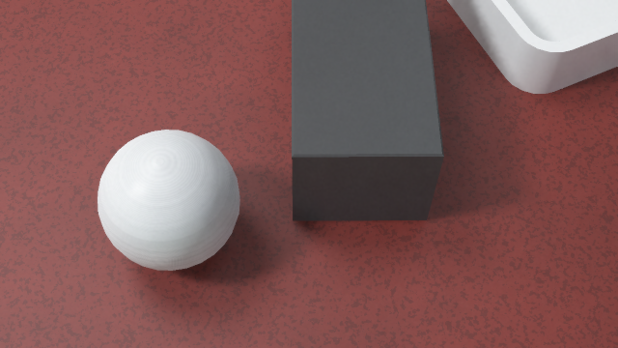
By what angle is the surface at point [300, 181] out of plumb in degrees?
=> 0 degrees
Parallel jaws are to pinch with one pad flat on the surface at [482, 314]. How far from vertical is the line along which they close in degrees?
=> 0 degrees
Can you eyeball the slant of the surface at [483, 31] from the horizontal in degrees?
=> 90 degrees
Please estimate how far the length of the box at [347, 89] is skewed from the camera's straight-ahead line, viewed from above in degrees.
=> 2 degrees
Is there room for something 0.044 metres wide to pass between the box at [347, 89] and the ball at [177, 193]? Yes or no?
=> no
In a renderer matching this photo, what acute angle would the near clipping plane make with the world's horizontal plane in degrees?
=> 32 degrees
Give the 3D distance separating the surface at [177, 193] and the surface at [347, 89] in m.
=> 0.082 metres
